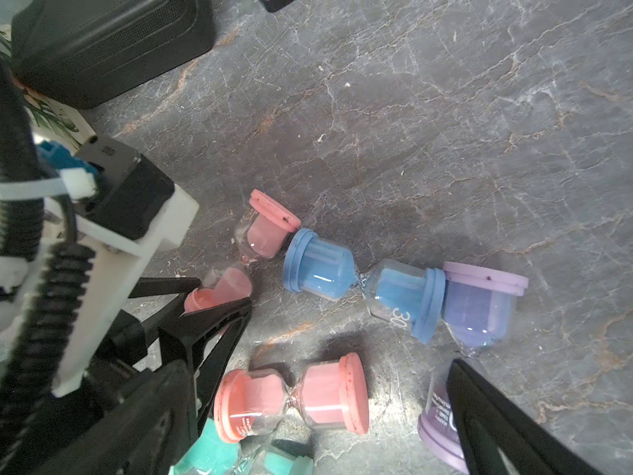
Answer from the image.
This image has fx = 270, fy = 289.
The camera sees the spot at pixel (292,163) at a depth of 23 cm.
From the camera's viewpoint, the farther of the spot at pixel (309,212) and the purple hourglass at (480,308) is the spot at pixel (309,212).
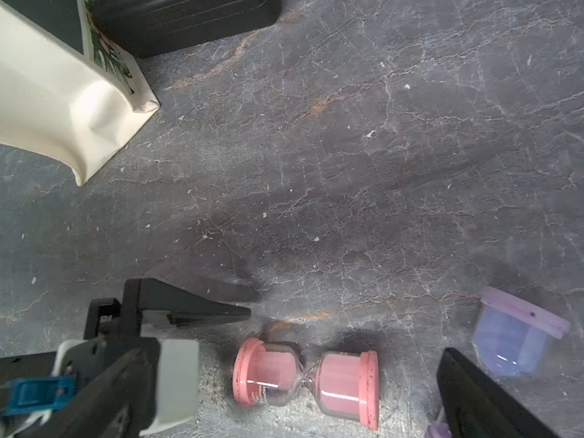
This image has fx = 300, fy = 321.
The camera sees the spot at pixel (78,208) at a depth of 35 cm.
From the camera's viewpoint, the farther of the spot at pixel (12,318) and the spot at pixel (364,53) is the spot at pixel (12,318).
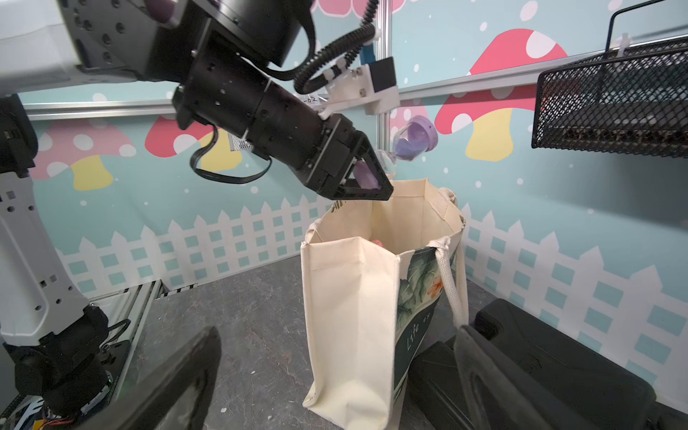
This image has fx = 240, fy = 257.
The camera sees the canvas bag at (346,297) at a depth of 28 cm.
From the camera's viewpoint, the farther of the spot at pixel (448,169) and the spot at pixel (159,344) is the spot at pixel (448,169).
